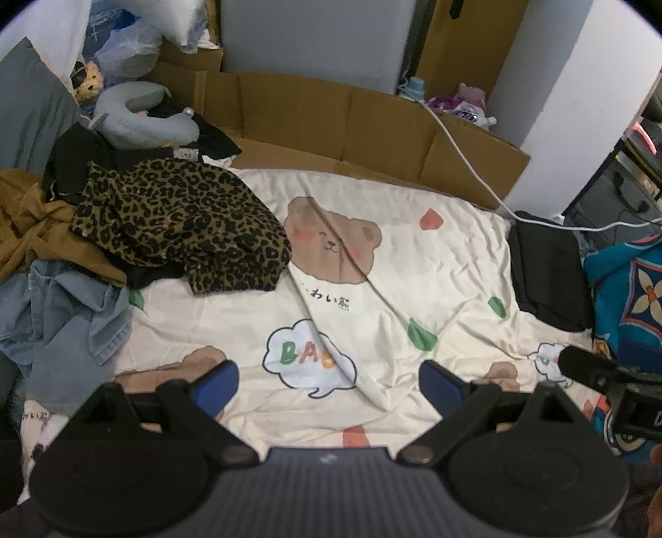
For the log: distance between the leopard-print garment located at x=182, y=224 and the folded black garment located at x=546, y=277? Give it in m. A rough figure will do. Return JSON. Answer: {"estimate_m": 0.77}
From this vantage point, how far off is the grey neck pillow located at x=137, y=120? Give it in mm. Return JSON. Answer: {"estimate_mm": 498}
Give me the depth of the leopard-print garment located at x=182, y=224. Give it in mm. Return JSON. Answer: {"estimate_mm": 469}
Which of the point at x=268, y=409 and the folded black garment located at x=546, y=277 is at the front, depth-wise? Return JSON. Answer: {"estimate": "point at x=268, y=409"}
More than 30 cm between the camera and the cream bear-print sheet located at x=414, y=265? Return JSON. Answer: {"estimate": true}
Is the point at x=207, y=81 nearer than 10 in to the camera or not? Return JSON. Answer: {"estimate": false}
